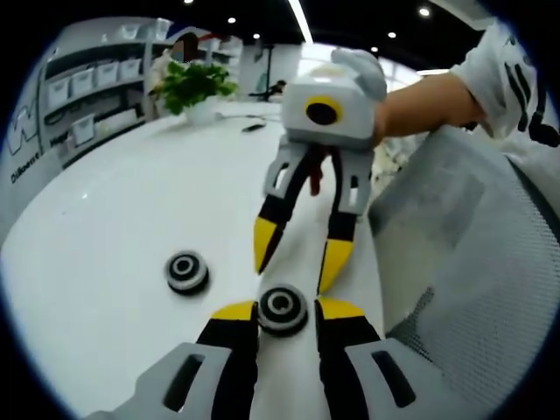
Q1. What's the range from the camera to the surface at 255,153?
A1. approximately 0.415 m

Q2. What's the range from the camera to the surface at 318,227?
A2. approximately 0.234 m

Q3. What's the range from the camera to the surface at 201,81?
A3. approximately 0.527 m

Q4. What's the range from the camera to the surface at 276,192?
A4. approximately 0.164 m

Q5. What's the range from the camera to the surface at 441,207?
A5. approximately 0.164 m

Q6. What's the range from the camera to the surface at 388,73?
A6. approximately 3.003 m

